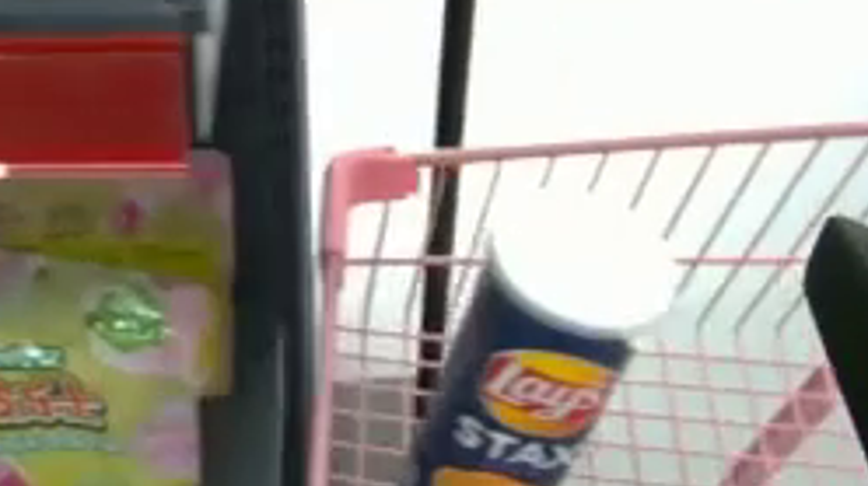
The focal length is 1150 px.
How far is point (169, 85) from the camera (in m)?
0.322
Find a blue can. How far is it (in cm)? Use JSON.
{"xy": [575, 291], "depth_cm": 40.5}
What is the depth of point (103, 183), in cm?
62.9
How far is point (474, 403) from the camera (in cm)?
45.1
